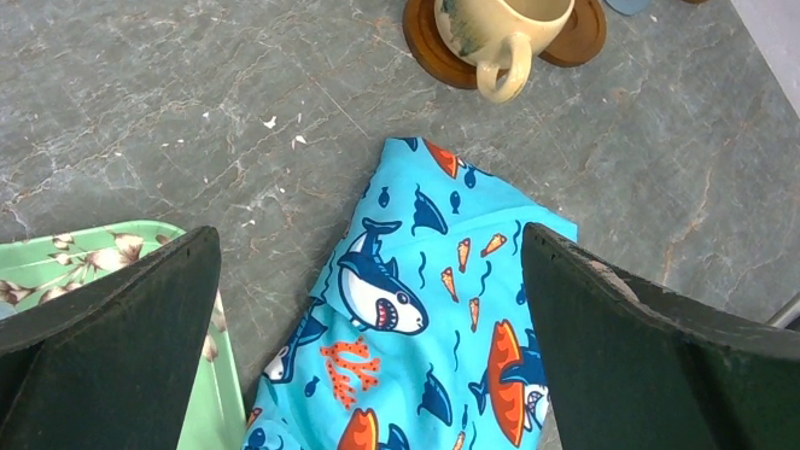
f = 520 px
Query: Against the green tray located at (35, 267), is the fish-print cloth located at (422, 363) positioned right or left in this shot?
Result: Right.
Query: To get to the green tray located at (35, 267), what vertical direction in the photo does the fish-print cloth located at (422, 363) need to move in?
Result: Up.
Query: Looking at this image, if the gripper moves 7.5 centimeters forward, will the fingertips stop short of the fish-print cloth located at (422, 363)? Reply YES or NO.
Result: NO.
